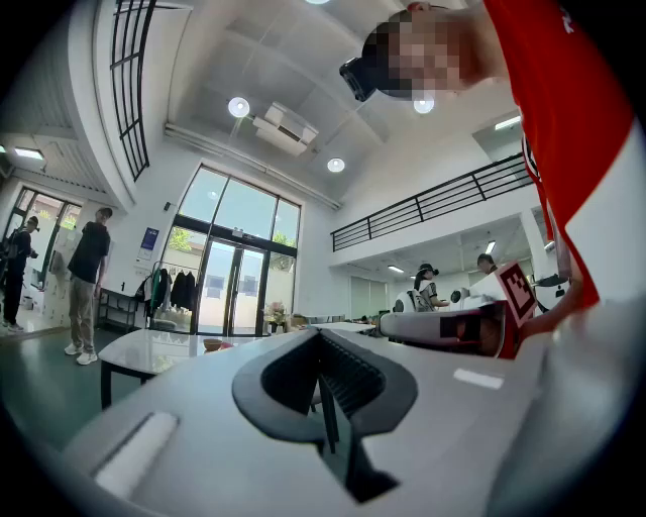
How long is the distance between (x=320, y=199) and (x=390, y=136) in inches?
135.45

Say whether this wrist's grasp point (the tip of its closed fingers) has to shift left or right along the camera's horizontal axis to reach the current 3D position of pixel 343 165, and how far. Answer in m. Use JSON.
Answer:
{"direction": "right", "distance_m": 0.764}

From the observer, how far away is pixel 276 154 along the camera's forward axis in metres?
4.671

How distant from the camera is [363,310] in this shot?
243.13 inches

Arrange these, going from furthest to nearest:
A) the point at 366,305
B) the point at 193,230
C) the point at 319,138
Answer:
the point at 366,305 > the point at 319,138 > the point at 193,230

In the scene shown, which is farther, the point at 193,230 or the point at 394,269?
the point at 394,269

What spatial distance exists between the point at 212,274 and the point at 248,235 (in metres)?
1.402

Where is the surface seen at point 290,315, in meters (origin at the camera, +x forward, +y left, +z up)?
(4.001, 0.782, -1.670)

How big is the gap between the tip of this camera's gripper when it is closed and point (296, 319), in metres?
4.051

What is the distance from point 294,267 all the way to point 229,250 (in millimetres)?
1976

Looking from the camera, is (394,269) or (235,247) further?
(394,269)

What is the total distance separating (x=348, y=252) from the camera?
4.911m

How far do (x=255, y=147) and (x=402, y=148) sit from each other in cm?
475.3

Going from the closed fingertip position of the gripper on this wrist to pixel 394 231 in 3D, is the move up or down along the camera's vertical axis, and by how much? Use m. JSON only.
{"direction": "up", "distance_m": 0.686}

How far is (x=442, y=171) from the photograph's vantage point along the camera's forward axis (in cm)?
301.6

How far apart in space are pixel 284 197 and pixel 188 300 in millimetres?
4175

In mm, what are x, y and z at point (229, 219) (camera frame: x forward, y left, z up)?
(3815, 2455, 982)

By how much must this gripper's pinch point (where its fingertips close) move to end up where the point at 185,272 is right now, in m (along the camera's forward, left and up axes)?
(2.682, 3.020, -0.334)

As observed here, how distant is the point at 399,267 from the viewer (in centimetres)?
531.4

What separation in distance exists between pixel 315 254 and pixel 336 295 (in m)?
1.653

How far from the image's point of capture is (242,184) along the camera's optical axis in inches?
168.40

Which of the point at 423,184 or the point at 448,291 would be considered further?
the point at 448,291

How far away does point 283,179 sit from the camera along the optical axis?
4.591 m

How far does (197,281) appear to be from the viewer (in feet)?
9.685

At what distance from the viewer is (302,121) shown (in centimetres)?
323.0

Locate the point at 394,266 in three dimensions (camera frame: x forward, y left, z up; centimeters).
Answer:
(516.9, -273.0, -39.8)

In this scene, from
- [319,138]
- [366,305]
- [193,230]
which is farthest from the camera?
[366,305]
